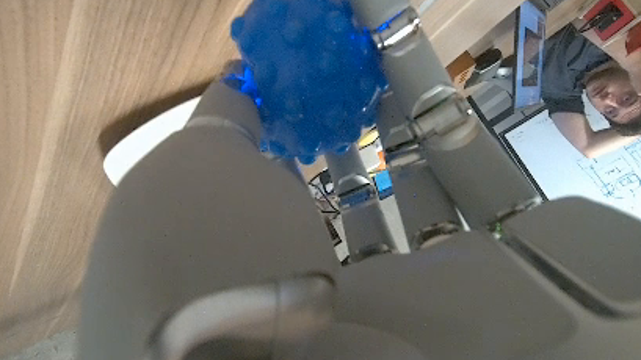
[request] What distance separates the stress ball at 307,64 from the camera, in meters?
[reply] ~0.105 m.
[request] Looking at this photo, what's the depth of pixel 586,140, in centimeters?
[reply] ~161.9 cm.
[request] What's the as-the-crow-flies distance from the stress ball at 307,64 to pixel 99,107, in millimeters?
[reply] ~235 mm.
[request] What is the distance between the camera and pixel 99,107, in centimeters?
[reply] ~26.0 cm.
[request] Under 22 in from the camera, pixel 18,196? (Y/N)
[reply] Y.
